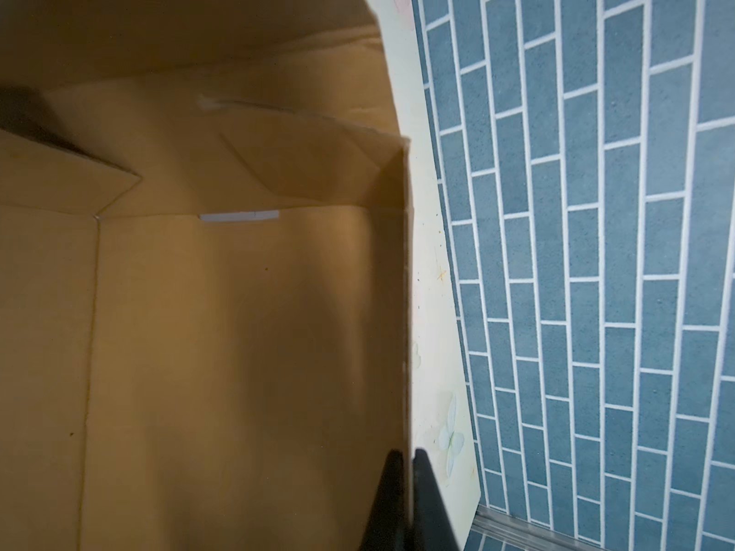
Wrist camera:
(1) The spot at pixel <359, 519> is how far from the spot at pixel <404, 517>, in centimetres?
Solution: Estimated: 6.3 centimetres.
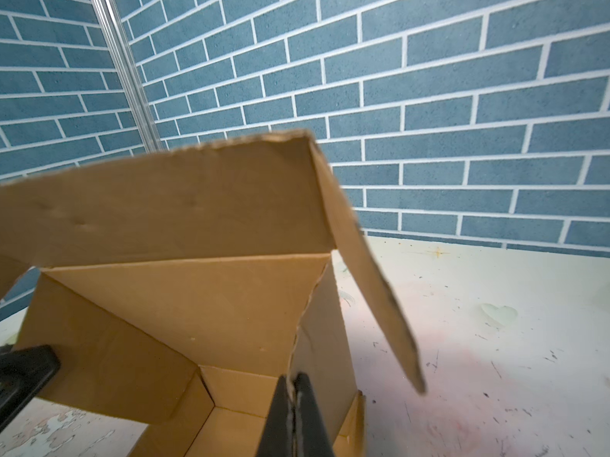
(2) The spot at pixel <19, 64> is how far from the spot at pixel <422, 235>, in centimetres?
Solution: Estimated: 81.8 centimetres.
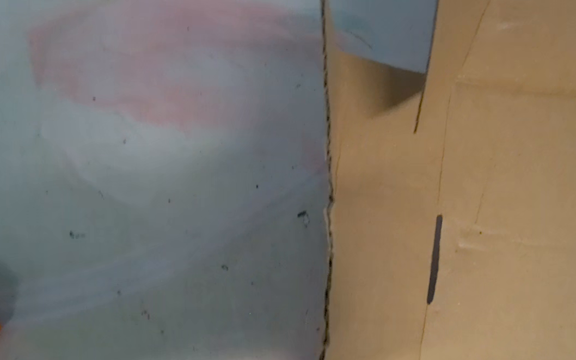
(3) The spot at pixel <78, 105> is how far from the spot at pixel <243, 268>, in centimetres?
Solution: Estimated: 11.8 centimetres.
